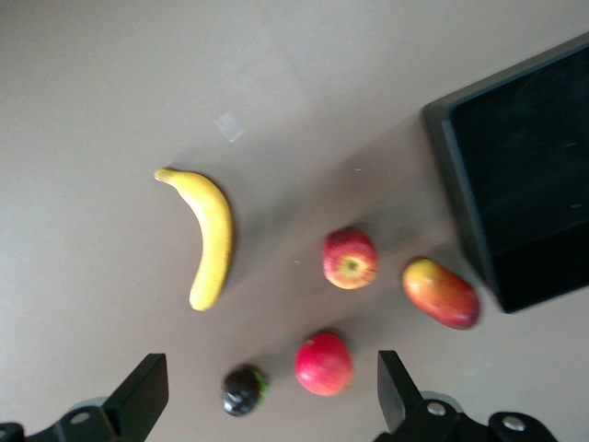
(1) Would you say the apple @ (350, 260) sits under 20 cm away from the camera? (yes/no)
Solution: No
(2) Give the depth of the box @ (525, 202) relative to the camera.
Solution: Around 45 cm
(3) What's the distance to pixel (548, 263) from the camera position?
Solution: Around 42 cm
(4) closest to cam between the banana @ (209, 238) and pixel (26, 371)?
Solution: The banana @ (209, 238)
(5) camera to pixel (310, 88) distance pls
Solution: Around 40 cm
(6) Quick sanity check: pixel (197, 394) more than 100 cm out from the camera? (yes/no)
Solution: No
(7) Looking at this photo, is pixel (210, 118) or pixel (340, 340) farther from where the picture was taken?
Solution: Pixel (340, 340)
